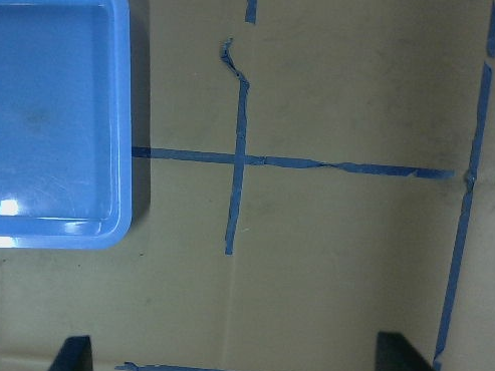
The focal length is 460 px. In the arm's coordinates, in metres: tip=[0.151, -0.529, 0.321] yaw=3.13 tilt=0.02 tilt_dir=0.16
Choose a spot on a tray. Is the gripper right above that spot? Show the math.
Tray: pixel (1, 66)
Where the gripper would land: (216, 202)
Gap right in the image ≈ -0.214 m
Gap up in the image ≈ 0.143 m
Image right, in the arm's axes = (cos(yaw), sin(yaw)) = (cos(3.13), sin(3.13)) = (-1.000, 0.012)
Image up, in the arm's axes = (-sin(yaw), cos(yaw)) = (-0.012, -1.000)
Move = gap right × image right + gap up × image up = -0.214 × (-1.000, 0.012) + 0.143 × (-0.012, -1.000) = (0.212, -0.146) m
Target = tip + move = (0.151, -0.529) + (0.212, -0.146) = (0.363, -0.675) m
Length of the move = √(0.212² + (-0.146)²) = 0.257 m
Lined up (within 0.02 m)? 0.257 ≥ 0.02, so no
